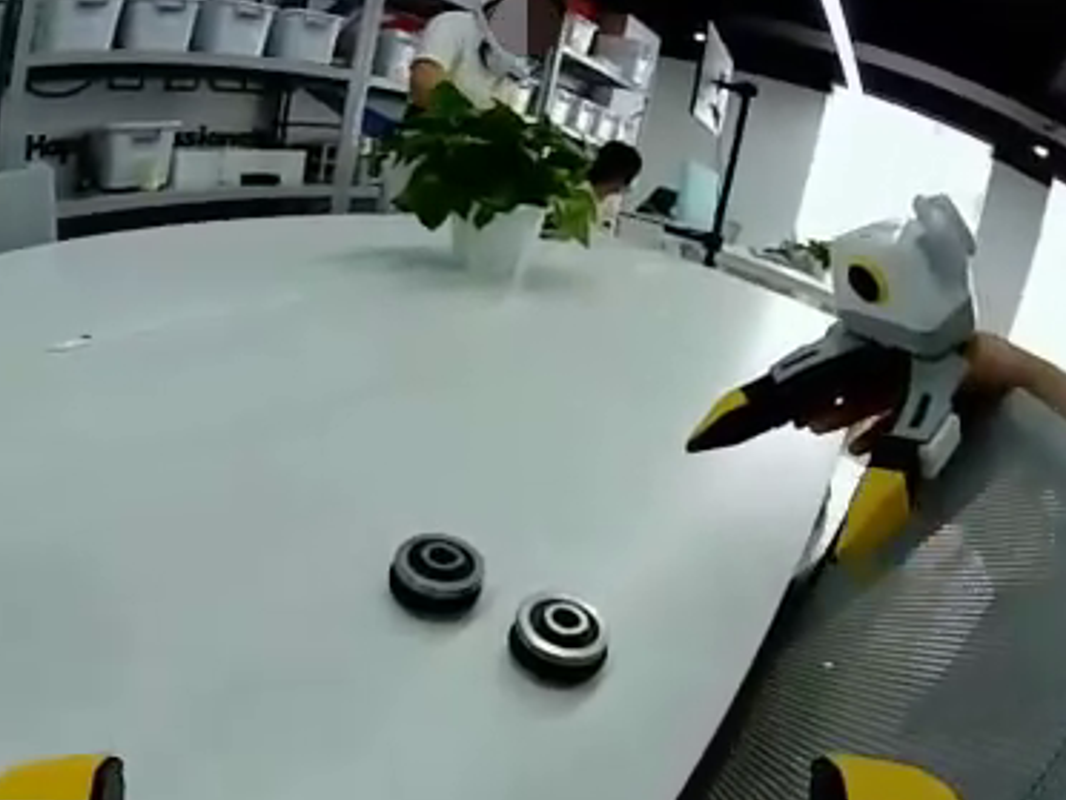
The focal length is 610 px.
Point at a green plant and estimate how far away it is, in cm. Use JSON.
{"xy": [482, 164], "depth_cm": 81.3}
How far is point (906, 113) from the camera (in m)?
3.658
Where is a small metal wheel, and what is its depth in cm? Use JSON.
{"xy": [437, 572], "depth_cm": 27.0}
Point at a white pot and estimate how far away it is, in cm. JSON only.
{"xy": [494, 250], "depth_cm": 90.0}
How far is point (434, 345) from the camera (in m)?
0.589
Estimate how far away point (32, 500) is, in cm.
27.3
